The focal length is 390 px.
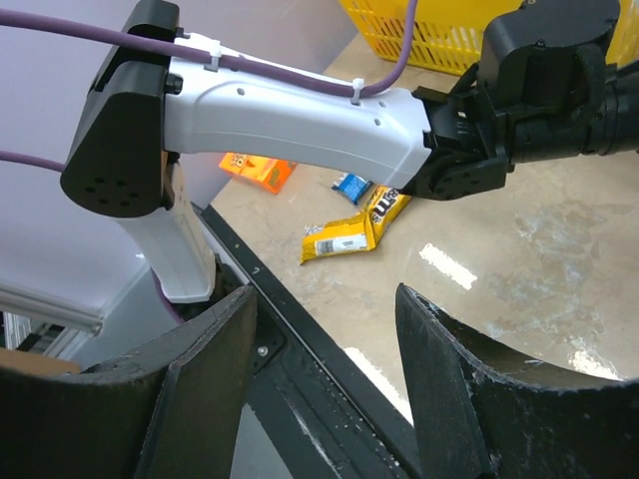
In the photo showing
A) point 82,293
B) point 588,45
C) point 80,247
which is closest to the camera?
point 588,45

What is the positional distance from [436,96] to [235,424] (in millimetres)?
274

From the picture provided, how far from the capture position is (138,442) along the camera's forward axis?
6.1cm

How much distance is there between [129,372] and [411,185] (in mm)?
273

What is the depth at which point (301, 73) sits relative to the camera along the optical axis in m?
0.260

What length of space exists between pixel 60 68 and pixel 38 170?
159mm

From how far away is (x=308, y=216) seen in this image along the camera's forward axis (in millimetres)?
634

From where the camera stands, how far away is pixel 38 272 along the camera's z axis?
0.679 meters

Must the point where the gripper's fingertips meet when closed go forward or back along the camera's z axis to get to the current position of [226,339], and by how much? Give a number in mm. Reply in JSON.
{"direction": "back", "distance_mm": 44}

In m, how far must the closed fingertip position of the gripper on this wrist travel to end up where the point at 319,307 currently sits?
0.411

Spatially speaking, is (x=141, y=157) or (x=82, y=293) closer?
(x=141, y=157)

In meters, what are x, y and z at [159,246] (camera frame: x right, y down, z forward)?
(-0.167, 0.001, 0.389)

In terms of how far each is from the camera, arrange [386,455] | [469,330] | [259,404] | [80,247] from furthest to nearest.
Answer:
[80,247] > [259,404] > [386,455] > [469,330]

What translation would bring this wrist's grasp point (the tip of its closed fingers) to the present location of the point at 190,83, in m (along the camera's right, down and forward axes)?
(-0.079, -0.113, 0.079)

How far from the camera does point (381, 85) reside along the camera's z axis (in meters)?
0.282

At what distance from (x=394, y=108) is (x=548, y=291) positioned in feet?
0.922

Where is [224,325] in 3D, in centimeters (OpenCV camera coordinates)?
(-2.7, 2.1, 10.2)

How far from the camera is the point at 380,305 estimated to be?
1.675 feet

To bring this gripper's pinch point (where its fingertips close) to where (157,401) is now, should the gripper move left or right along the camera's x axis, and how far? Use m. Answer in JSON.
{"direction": "left", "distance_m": 0.026}

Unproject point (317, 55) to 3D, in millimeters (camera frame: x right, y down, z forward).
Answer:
(-21, -377, 775)

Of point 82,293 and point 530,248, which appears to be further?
point 82,293

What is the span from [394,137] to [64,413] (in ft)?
0.847

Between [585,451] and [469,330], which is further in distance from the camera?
[469,330]

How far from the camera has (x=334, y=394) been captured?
0.487 m

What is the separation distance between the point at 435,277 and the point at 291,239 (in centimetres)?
24.5

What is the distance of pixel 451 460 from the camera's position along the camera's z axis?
0.081m

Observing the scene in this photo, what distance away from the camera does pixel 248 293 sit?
0.439 feet
